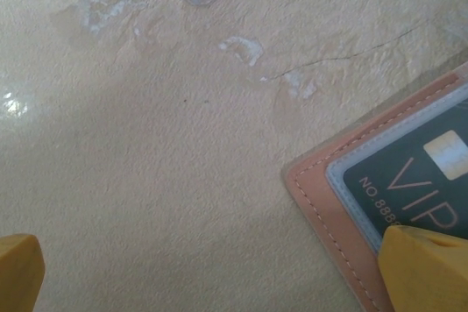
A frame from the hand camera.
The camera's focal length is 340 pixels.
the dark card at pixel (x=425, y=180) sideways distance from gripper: 6.0 cm to the right
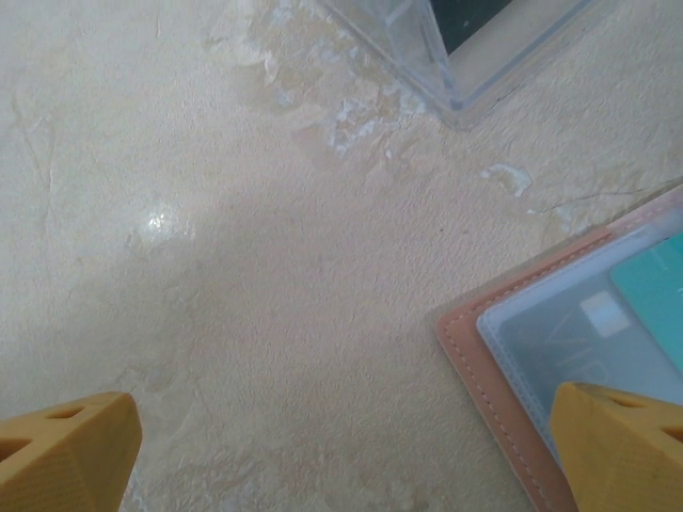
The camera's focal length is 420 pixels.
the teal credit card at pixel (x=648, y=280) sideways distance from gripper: 8.4 cm to the right
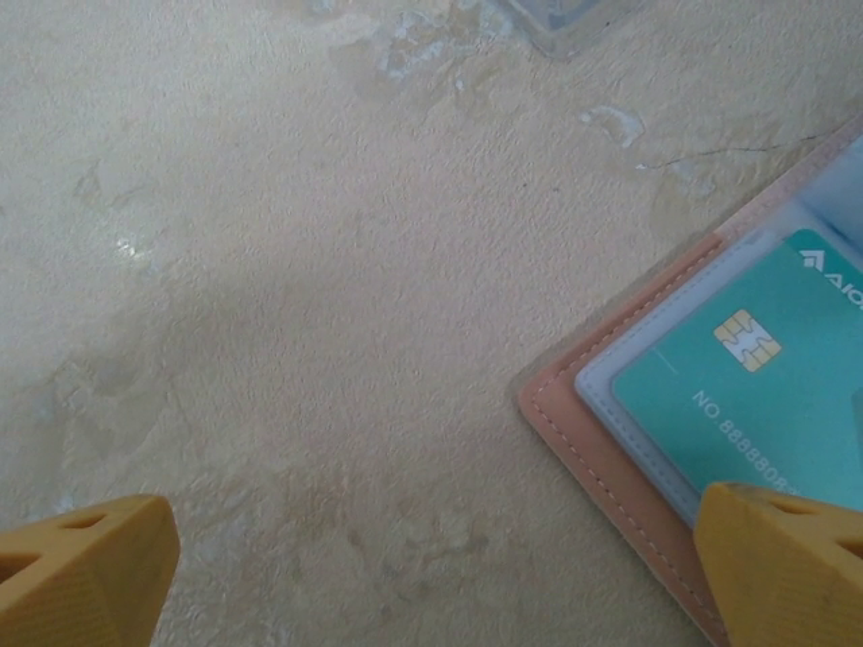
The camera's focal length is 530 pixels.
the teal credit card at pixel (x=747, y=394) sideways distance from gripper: 6.3 cm to the right
